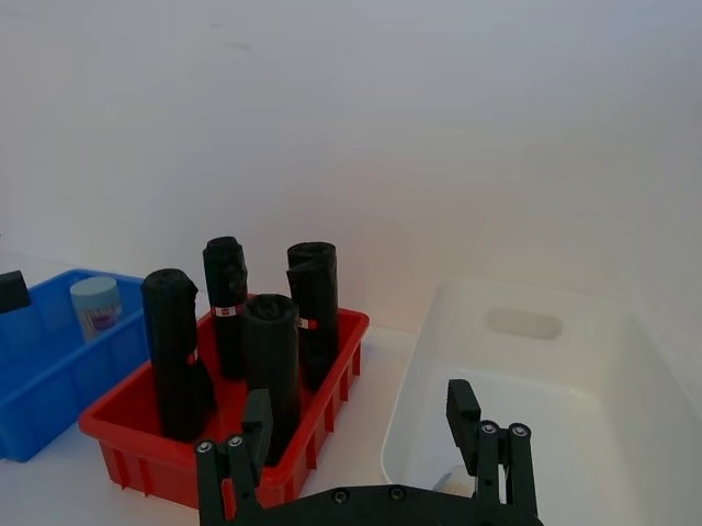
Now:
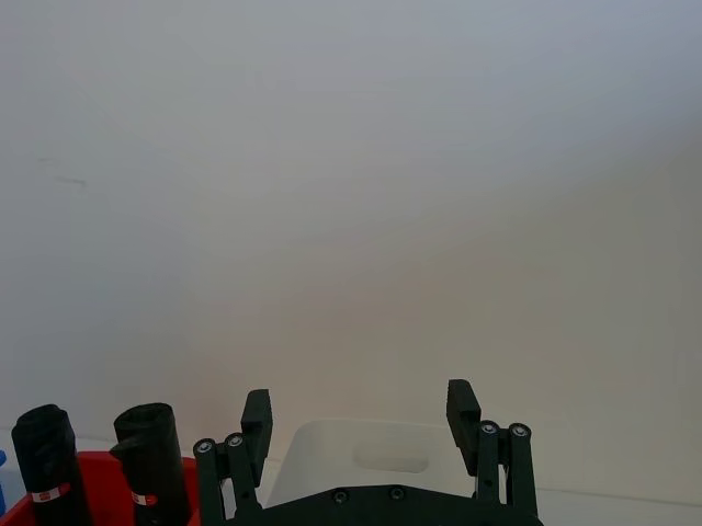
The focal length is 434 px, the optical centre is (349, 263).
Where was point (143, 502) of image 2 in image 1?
[305, 326]
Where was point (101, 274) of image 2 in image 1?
[256, 141]
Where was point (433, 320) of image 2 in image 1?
[582, 195]
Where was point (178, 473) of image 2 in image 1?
[334, 310]
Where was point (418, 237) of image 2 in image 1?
[580, 104]
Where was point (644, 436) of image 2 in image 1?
out of view
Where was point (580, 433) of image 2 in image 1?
out of view
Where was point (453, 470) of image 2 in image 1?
[588, 340]
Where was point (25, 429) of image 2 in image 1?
[214, 250]
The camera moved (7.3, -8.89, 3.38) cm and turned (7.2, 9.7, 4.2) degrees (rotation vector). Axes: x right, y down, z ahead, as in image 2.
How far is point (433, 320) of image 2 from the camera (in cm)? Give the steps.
Same point in image 1: (582, 195)
Lens distortion: small
Without the rotation = (582, 195) rotated by (-7.2, -9.7, -4.2) degrees = (489, 240)
Disparity in y = 240 - 320 = -80 px
Pixels from centre = 240 - 263 = -23 px
Depth = (focal length * move down - pixels from centre * move ahead) / disparity = (434 * (-8.89) - (-23) * 3.38) / (-80) = (-3858.26 - (-77.74)) / (-80) = -3780.52 / (-80) = 47.3 cm
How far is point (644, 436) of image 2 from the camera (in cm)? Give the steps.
Same point in image 1: out of view, so can't triangulate
Depth by eye: about 46.4 cm
